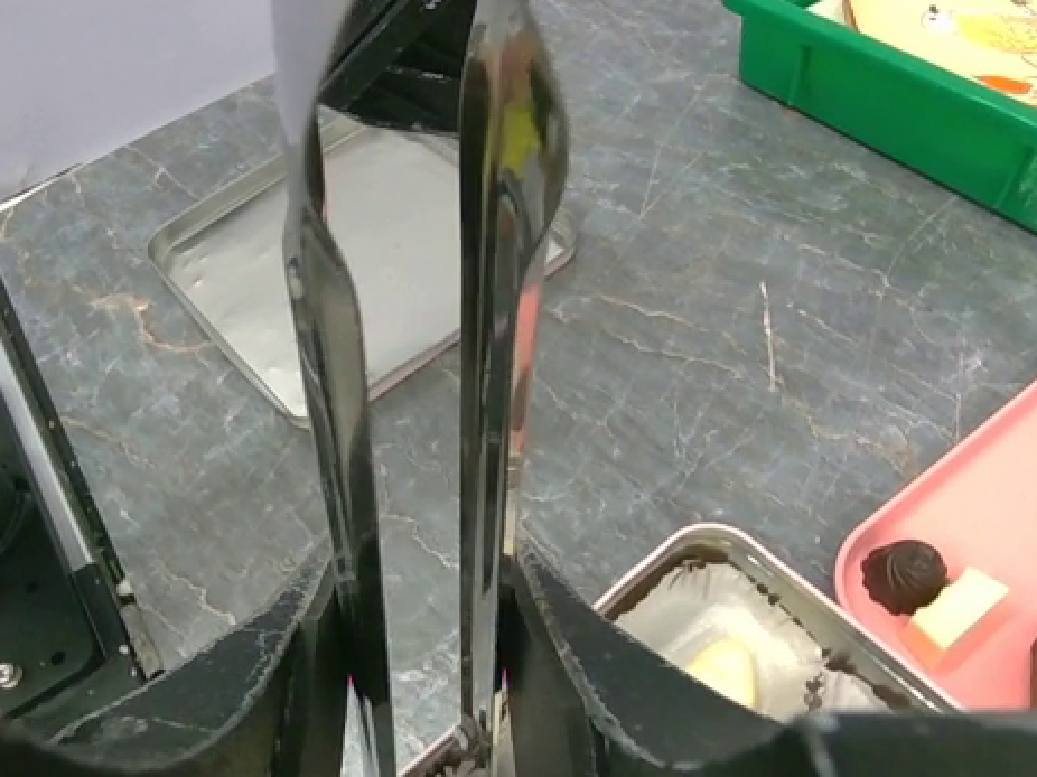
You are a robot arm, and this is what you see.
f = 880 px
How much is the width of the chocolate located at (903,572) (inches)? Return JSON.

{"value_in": 1.1}

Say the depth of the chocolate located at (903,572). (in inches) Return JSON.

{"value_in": 12.8}

